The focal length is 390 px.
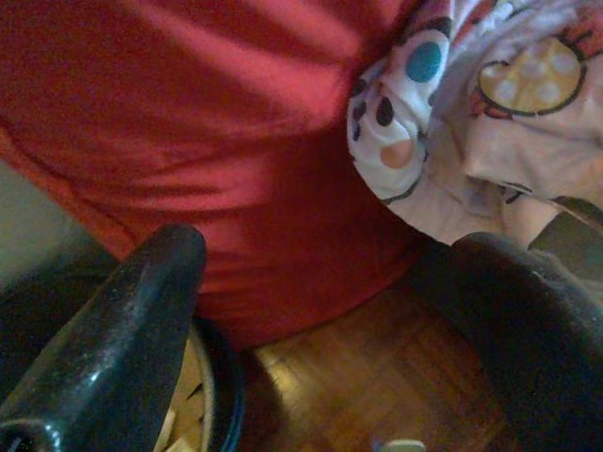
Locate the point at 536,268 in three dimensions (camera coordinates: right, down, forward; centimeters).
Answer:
(4.7, 0.8, 7.3)

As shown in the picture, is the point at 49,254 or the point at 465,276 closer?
the point at 465,276

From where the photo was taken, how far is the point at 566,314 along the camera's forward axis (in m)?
0.064

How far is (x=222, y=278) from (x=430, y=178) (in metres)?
0.218

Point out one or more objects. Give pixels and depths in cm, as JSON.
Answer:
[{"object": "red cushion", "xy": [187, 123], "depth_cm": 19.6}, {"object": "dark-rimmed round container", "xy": [212, 404], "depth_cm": 34.4}]

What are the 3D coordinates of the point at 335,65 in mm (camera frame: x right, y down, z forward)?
(24, -108, 252)

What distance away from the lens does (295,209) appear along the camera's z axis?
1.131 feet

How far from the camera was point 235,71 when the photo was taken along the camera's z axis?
180 millimetres

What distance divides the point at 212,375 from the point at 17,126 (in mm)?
275

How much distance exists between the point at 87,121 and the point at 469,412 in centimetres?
62.0

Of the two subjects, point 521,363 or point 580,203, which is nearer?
point 521,363

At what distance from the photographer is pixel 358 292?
0.580m

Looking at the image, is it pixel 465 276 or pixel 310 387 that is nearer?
pixel 465 276

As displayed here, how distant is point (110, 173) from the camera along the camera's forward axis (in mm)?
208

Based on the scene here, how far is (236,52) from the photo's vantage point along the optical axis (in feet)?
0.563

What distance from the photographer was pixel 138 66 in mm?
153

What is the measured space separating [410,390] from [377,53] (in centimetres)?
49.9

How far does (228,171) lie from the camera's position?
0.256 m
